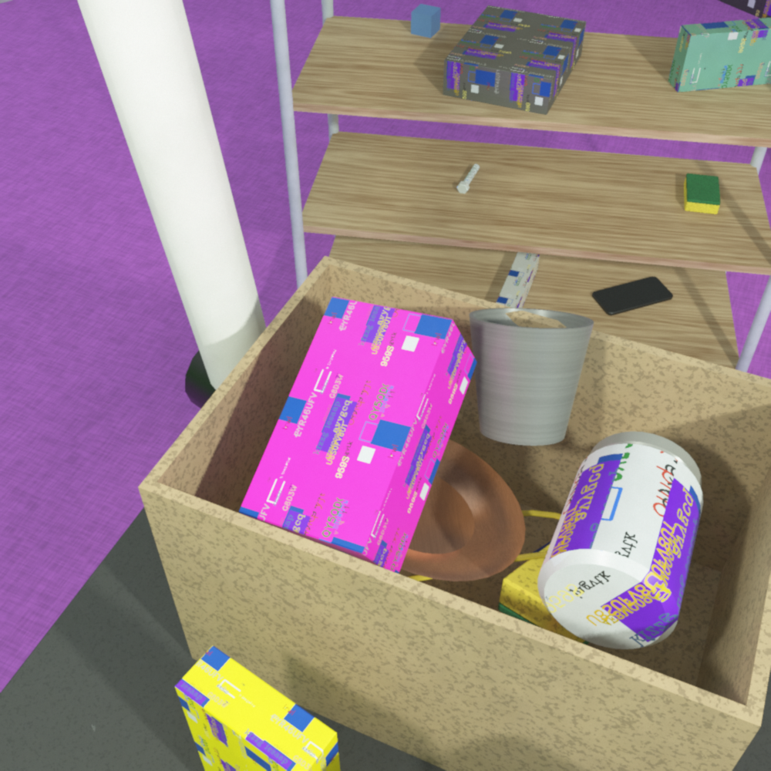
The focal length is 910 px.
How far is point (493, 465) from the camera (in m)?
0.815
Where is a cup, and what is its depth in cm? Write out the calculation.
Pixel: (526, 374)
Endpoints: (474, 374), (579, 379)
Apparent size = √((579 - 474)² + (379 - 374)²) = 105 px
Real size ≈ 7.3 cm
Depth = focal length · real size / apparent size = 910 · 7.3 / 105 = 63.3 cm
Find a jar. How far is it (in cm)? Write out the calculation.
Pixel: (624, 542)
Endpoints: (557, 524), (691, 554)
Apparent size = √((691 - 557)² + (554 - 524)²) = 137 px
Real size ≈ 8.4 cm
Depth = focal length · real size / apparent size = 910 · 8.4 / 137 = 55.8 cm
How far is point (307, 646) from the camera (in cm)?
62.7
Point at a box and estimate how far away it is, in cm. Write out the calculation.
Pixel: (363, 431)
Endpoints: (318, 543), (406, 311)
Apparent size = √((406 - 318)² + (543 - 311)²) = 248 px
Real size ≈ 16.0 cm
Depth = focal length · real size / apparent size = 910 · 16.0 / 248 = 58.7 cm
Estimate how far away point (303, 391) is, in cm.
60.0
